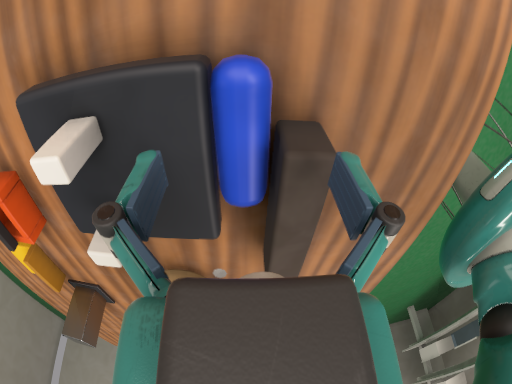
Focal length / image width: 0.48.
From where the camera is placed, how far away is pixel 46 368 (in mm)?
2807

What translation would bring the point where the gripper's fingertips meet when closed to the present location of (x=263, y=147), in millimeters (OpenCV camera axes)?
(9, -18, 38)

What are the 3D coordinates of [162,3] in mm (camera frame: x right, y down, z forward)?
(-66, -133, 127)

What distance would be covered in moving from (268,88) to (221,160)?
0.064m

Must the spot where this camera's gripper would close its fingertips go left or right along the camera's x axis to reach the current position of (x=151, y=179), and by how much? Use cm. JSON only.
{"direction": "left", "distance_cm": 4.7}

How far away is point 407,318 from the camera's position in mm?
4081

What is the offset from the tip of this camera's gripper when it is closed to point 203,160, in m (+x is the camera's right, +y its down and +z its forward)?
(-0.036, -0.009, 0.046)

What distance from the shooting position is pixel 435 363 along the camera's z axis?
9.422ft

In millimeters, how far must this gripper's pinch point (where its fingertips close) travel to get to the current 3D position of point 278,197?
58

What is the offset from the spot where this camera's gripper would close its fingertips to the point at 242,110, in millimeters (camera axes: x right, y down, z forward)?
(-5, -37, 12)

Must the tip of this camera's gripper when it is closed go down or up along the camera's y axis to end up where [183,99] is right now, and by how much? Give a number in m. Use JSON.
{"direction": "up", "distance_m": 0.046}

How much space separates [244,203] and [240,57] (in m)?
0.116

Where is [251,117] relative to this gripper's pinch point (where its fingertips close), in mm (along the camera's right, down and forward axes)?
(1, -34, 17)

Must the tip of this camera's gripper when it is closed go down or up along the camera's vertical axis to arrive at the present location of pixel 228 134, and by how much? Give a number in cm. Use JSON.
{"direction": "up", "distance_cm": 2.4}

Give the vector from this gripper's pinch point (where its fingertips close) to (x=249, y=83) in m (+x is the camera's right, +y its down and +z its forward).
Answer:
(0.000, -0.051, 0.002)

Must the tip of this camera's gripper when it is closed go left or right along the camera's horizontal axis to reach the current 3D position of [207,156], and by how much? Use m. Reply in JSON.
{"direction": "left", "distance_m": 0.033}

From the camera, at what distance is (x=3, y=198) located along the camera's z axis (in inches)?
7.32

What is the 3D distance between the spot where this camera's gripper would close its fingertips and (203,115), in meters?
0.053

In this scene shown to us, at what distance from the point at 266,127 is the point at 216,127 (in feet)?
0.114

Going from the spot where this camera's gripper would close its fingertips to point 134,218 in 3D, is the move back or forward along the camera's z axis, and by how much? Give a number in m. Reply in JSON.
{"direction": "back", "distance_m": 0.039}
